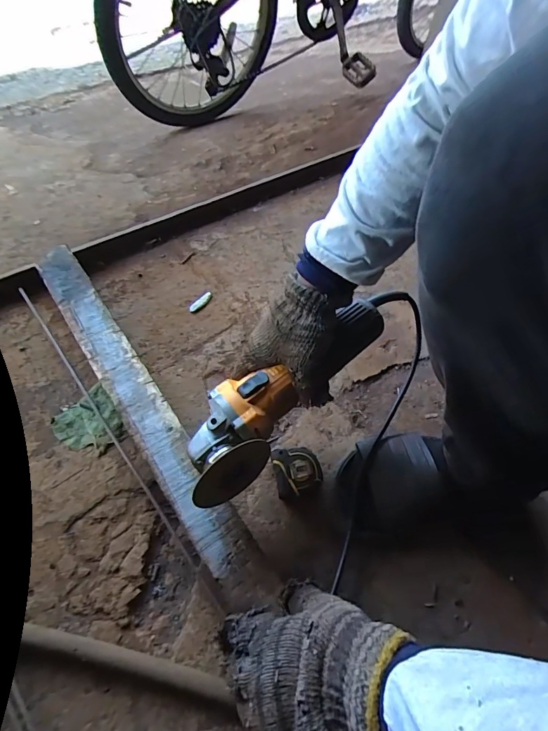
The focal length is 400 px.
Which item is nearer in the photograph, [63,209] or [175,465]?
[175,465]

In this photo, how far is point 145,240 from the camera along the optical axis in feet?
2.357

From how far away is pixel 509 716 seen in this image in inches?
8.00

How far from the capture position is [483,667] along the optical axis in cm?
23.2

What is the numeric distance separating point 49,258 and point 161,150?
57.5 cm

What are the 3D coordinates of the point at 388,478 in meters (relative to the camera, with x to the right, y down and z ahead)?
(0.136, 0.133, 0.468)

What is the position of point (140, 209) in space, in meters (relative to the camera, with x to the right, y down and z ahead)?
(-0.272, -0.320, 0.811)

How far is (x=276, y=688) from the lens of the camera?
0.297 meters

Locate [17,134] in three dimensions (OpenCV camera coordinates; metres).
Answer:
(-0.828, -0.746, 1.282)

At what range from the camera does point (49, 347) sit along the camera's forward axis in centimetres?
60.5

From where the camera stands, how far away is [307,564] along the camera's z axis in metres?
0.446

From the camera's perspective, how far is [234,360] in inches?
23.80

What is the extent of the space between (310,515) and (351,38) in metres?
2.618

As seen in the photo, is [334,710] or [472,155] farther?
[334,710]

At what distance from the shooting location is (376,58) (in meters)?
1.854

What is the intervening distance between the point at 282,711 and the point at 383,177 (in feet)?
1.396

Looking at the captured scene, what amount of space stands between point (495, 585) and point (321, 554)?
0.201 metres

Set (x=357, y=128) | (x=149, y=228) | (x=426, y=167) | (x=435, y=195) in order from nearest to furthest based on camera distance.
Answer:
1. (x=435, y=195)
2. (x=426, y=167)
3. (x=149, y=228)
4. (x=357, y=128)

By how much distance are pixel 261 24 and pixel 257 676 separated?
137.7cm

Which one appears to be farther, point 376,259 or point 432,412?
point 432,412

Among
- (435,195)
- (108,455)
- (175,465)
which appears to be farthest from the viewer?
(108,455)

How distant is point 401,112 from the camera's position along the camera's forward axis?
313 mm

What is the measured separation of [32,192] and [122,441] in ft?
2.270
